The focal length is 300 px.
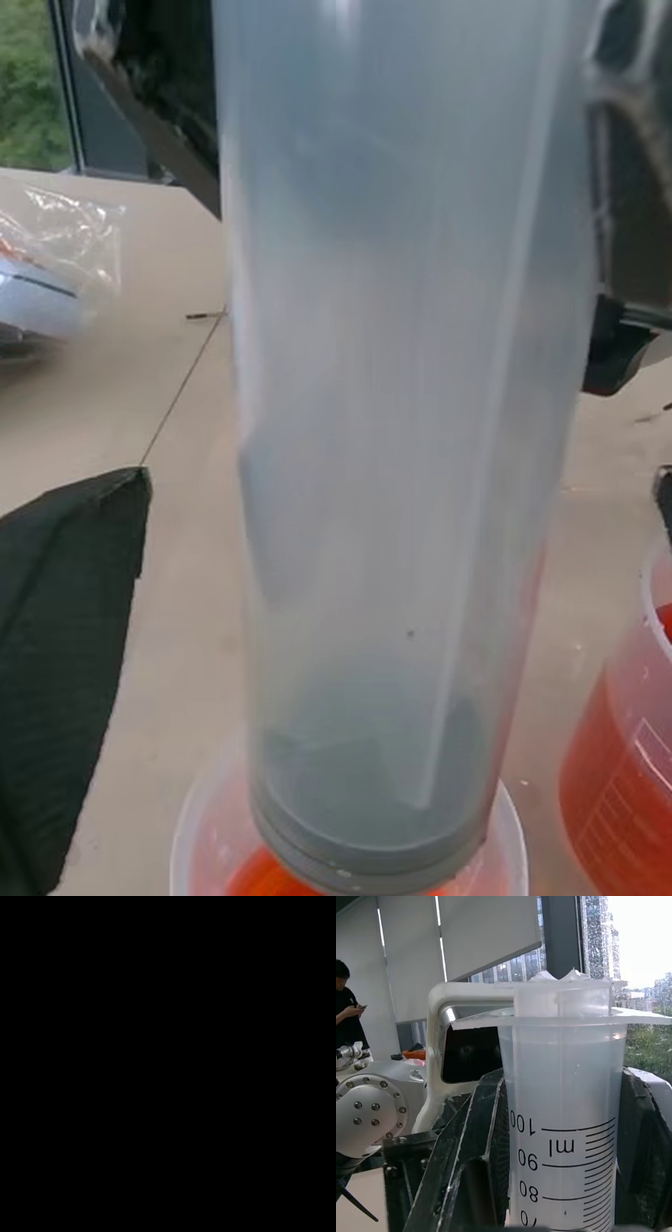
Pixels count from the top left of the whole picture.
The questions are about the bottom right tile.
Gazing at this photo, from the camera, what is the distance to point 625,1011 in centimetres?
7.8

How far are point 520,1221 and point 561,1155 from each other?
0.094ft

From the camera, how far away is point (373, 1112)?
0.22 meters

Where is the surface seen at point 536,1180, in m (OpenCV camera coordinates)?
(0.009, 0.032, 0.083)

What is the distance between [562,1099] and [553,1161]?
18mm

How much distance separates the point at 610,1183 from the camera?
0.284 feet

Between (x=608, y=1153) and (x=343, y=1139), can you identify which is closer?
(x=608, y=1153)

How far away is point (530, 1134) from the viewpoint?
0.08 m

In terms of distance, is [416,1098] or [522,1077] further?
[416,1098]

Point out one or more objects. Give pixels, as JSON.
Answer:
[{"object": "person", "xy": [337, 1004]}]

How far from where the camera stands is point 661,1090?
71 mm

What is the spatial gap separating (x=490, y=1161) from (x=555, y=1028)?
33mm

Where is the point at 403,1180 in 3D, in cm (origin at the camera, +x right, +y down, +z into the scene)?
(-3.6, 4.2, 11.3)

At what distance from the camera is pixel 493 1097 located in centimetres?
7.8

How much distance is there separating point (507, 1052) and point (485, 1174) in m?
0.03

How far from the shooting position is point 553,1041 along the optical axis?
0.07 m

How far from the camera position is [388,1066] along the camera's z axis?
9.32 inches

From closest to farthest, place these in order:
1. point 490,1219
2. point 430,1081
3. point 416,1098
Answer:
point 490,1219 < point 430,1081 < point 416,1098
